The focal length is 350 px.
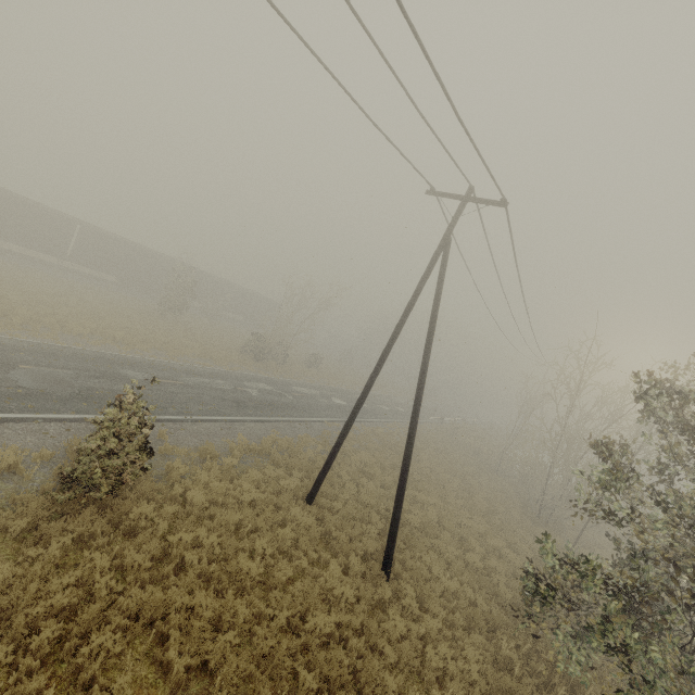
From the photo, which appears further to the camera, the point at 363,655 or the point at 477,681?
the point at 477,681

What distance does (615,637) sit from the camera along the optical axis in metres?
6.58

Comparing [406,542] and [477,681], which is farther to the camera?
[406,542]

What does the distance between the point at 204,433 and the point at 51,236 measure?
93.3 ft

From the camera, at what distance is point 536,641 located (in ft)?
34.9

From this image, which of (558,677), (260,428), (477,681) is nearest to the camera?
(477,681)

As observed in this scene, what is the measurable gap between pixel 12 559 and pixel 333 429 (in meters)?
16.8

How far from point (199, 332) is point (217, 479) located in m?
23.9

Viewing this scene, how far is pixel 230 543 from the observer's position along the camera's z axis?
29.1ft

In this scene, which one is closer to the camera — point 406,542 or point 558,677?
point 558,677

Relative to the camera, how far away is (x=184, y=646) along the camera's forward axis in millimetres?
6355

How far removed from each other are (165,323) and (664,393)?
106 feet

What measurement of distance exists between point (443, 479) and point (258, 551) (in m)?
14.7

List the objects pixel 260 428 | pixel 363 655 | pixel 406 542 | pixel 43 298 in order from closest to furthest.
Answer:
pixel 363 655, pixel 406 542, pixel 260 428, pixel 43 298

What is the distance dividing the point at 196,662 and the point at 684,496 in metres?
9.49

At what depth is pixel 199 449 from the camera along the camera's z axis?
12453mm

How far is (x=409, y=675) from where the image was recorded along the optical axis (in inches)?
307

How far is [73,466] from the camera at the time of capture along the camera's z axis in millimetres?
9055

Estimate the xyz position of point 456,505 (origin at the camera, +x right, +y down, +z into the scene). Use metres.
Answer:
(5.78, 8.36, 18.39)

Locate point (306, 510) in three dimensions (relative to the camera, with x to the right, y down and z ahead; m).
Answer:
(-1.43, 5.73, 12.18)

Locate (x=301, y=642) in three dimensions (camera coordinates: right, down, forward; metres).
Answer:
(-0.97, 6.23, 7.34)

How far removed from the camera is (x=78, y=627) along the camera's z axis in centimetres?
591

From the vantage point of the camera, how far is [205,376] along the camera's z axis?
2111 centimetres
